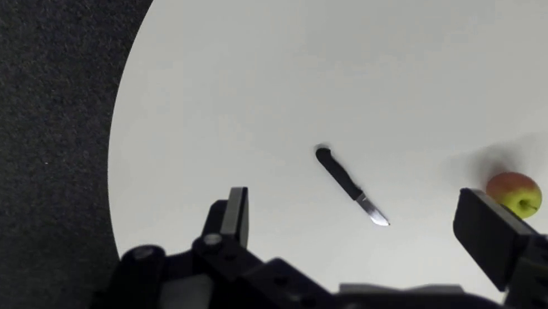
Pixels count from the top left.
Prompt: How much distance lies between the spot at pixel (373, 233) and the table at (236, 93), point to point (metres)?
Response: 0.32 metres.

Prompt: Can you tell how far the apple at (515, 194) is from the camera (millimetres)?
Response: 531 millimetres.

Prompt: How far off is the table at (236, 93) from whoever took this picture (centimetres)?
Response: 57 centimetres.

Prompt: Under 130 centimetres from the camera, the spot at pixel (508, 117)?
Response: Yes.

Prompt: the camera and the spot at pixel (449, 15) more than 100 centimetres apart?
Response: No.

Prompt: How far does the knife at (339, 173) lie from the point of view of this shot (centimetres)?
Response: 59 centimetres.

